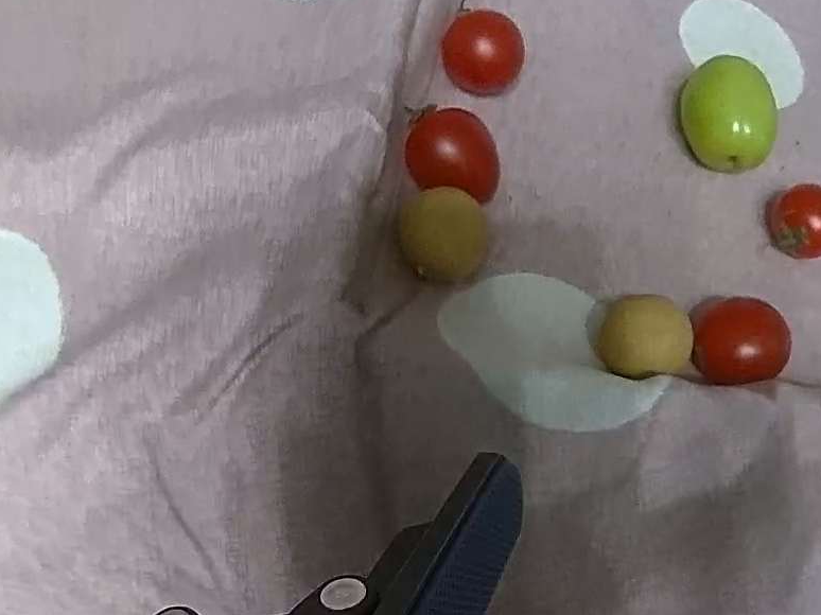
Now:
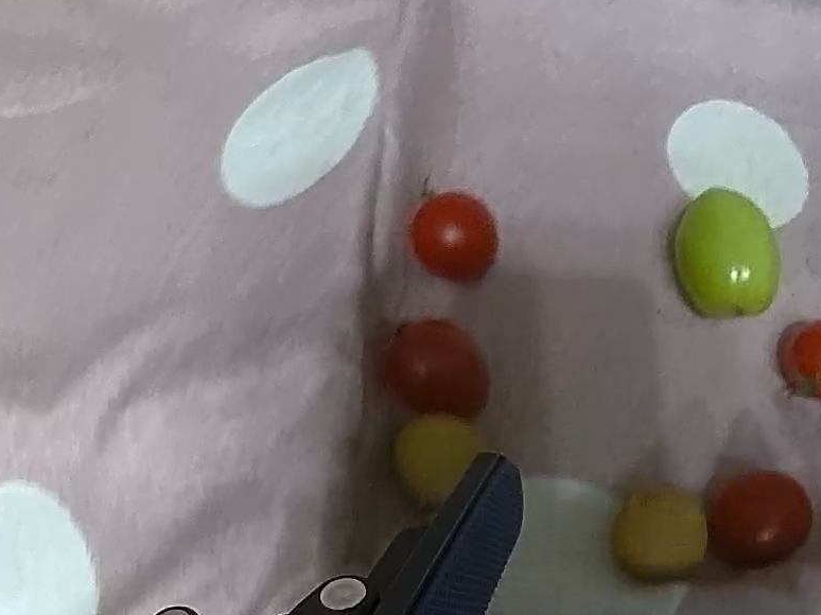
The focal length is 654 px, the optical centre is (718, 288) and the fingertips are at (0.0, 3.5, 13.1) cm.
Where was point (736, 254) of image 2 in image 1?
[739, 109]
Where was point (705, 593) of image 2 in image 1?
[687, 388]
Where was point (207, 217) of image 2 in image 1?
[245, 5]
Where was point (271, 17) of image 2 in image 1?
out of view
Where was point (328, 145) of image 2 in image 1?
out of view
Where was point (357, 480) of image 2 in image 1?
[361, 238]
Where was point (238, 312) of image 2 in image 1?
[268, 77]
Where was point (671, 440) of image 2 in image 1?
[661, 263]
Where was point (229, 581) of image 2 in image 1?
[209, 323]
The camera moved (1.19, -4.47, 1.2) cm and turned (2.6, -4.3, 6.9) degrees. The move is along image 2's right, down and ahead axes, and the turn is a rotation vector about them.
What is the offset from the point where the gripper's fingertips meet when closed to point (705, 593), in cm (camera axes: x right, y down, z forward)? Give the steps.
Match in image 1: (687, 388)
Lens distortion: too large to triangulate
Depth by eye ≈ 15.3 cm
Right of the camera ≈ -0.3 cm
Down from the camera ≈ 7.7 cm
From the fingertips = (right, down, depth) − fingertips = (-0.3, 7.7, 15.3) − (0.0, 3.5, 13.1) = (-0.3, 4.2, 2.2) cm
Between the fingers? no
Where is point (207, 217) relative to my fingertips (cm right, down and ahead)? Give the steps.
Match in image 1: (245, 5)
Lens distortion: too large to triangulate
Depth by eye ≈ 16.7 cm
Right of the camera ≈ -16.9 cm
Down from the camera ≈ -2.3 cm
From the fingertips = (right, down, depth) − fingertips = (-16.9, -2.3, 16.7) − (0.0, 3.5, 13.1) = (-16.9, -5.8, 3.6) cm
Between the fingers? no
